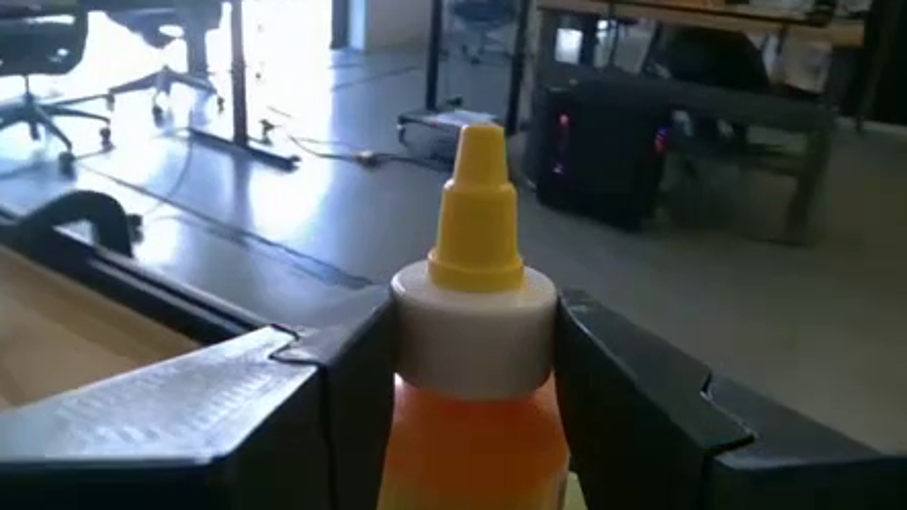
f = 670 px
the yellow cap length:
2.5 cm
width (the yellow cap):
1.1 cm
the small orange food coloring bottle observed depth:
9.6 cm
